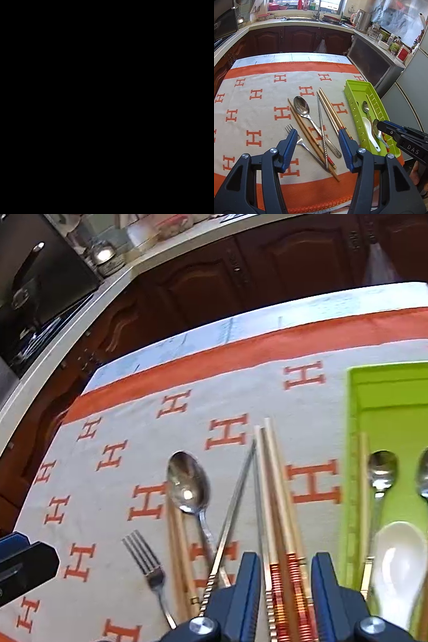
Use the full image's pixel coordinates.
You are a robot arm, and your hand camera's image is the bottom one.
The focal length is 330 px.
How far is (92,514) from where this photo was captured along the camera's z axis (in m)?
0.373

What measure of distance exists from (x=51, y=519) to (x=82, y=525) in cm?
8.2

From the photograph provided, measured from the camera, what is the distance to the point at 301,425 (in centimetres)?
31.3

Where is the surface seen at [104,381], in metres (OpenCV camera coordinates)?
(-0.225, -0.098, 0.641)

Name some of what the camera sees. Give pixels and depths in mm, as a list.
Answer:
- large metal spoon (187, 483): 308 mm
- white ceramic spoon (399, 564): 175 mm
- green utensil tray (356, 386): 275 mm
- fork (145, 564): 285 mm

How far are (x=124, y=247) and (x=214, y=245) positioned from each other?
0.417 meters

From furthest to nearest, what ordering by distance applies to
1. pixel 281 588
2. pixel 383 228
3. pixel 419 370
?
pixel 383 228 > pixel 419 370 > pixel 281 588

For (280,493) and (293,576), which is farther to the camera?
(280,493)

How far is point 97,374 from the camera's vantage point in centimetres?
69.1

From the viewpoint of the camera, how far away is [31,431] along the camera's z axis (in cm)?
62.0

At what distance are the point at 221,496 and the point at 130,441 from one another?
185 mm

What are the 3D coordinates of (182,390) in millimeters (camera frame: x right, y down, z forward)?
(-44, -52, 455)

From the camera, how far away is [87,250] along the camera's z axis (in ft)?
3.566

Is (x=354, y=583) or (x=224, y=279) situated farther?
(x=224, y=279)

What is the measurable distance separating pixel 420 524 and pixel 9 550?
0.278 metres

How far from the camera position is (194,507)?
29.7 cm

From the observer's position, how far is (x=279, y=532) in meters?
0.241

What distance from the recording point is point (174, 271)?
998 millimetres
